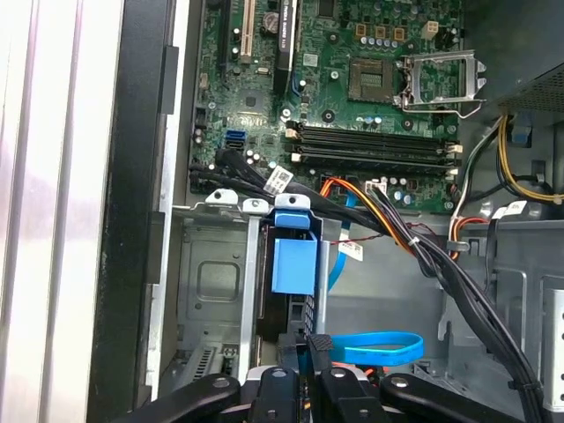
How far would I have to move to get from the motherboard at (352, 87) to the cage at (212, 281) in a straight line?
It comes to 21.9 cm.

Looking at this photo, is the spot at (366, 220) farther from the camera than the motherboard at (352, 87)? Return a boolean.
False

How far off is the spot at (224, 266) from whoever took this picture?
The spot at (224, 266) sits about 31.9 cm away.

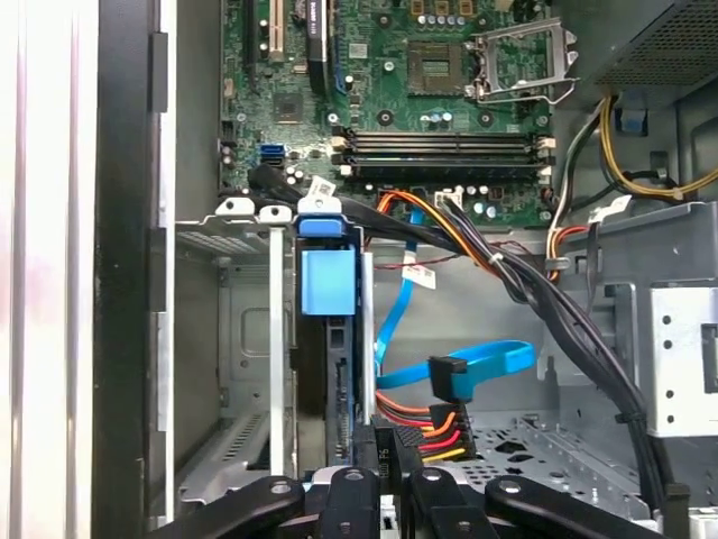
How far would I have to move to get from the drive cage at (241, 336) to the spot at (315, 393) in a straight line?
It comes to 16.1 cm.

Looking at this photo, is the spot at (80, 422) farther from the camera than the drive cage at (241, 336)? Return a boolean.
False

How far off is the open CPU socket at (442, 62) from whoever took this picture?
The open CPU socket at (442, 62) sits about 33.0 cm away.

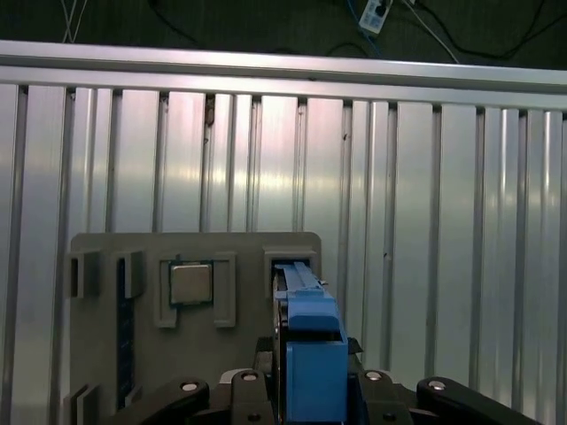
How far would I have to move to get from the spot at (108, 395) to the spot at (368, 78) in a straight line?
It comes to 34.8 cm.

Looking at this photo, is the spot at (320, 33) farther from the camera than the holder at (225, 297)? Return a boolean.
True

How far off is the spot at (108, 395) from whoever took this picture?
The spot at (108, 395) sits about 28.4 cm away.

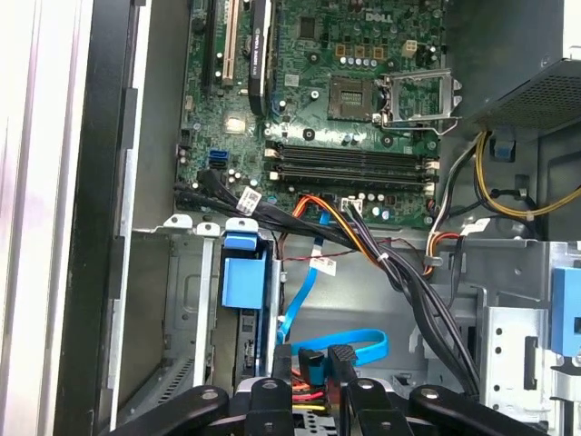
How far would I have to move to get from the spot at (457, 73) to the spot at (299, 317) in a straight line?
It comes to 27.3 cm.

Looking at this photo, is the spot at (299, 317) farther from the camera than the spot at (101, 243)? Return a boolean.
True

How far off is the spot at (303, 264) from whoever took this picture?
The spot at (303, 264) sits about 34.7 cm away.

